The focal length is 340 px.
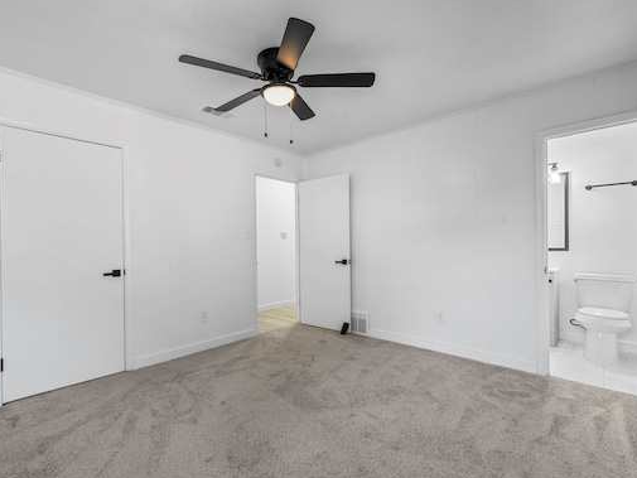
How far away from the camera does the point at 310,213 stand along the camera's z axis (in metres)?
4.82

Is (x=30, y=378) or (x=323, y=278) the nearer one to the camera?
(x=30, y=378)

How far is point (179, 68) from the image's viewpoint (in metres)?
2.52

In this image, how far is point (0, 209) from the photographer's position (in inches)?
92.6

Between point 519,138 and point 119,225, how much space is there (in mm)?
3780

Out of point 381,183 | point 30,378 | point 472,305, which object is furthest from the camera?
point 381,183

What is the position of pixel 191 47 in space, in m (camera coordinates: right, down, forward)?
(-0.88, -1.31, 2.27)

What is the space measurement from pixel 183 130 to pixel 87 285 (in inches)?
72.2

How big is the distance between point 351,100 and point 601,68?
192 cm

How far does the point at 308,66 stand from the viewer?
2.54 metres

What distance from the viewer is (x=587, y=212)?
4199 mm

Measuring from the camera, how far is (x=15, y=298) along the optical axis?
240 cm

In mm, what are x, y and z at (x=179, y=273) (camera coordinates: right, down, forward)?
(-1479, 363, 3466)

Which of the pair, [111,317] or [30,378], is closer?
[30,378]

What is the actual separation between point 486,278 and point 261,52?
9.41ft

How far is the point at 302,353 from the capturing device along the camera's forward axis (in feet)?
11.8

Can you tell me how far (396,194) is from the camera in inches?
162

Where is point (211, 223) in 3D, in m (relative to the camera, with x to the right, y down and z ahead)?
(-1.24, -0.17, 3.79)

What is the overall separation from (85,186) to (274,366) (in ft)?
7.77

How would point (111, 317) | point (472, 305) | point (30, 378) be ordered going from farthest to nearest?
point (472, 305) → point (111, 317) → point (30, 378)

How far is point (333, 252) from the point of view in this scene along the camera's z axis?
4585mm

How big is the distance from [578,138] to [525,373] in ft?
9.26
